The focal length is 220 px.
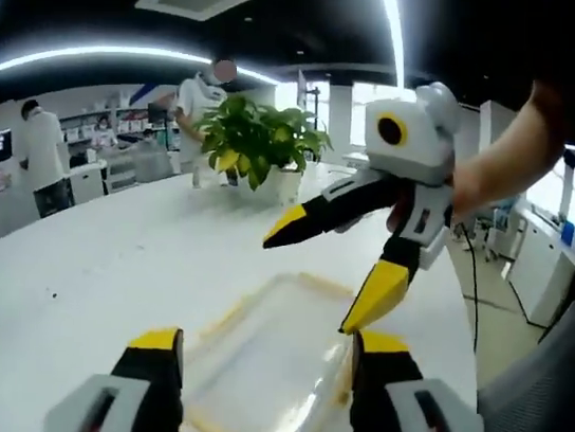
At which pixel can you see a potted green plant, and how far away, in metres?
(252, 141), 0.549 metres

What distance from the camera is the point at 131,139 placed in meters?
4.117

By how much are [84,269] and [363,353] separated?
0.459 meters

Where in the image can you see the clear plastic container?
(267, 374)

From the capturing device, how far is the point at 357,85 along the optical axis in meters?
5.026

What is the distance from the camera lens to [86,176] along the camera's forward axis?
1.739 m

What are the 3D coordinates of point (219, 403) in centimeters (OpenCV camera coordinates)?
(-5.8, 17.0, 14.2)

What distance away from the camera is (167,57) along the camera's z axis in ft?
11.261

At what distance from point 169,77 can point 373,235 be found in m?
6.049

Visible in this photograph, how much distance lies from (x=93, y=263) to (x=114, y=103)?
18.334 ft

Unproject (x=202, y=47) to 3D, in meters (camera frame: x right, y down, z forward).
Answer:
(-1.683, -3.609, 3.463)

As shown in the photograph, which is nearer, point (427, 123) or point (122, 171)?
point (427, 123)

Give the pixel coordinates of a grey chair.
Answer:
[558, 369]

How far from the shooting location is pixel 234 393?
157 mm

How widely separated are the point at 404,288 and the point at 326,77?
20.685 ft

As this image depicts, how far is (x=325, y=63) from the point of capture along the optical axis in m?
4.382

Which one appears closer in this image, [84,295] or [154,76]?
[84,295]

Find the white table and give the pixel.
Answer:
[72, 274]

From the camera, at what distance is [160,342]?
7.8 cm

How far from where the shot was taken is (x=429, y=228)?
0.426 feet

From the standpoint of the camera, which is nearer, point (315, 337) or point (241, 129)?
point (315, 337)
